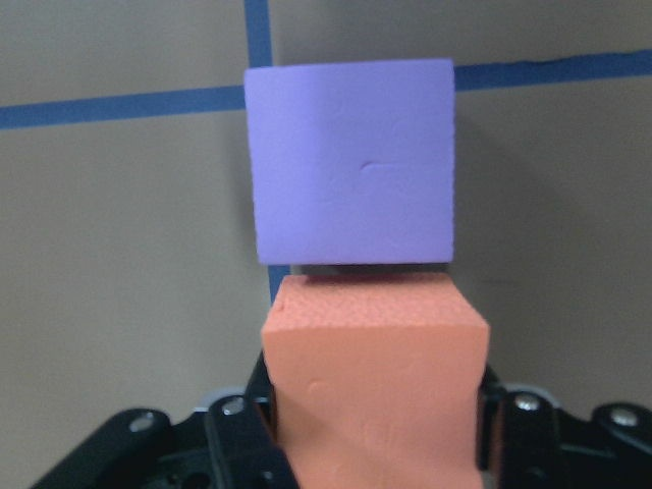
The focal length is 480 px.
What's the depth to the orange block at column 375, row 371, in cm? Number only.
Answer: 12.6
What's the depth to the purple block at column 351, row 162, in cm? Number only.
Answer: 13.9
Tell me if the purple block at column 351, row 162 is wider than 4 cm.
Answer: yes
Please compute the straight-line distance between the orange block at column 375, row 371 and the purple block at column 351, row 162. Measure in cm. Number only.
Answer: 5.9
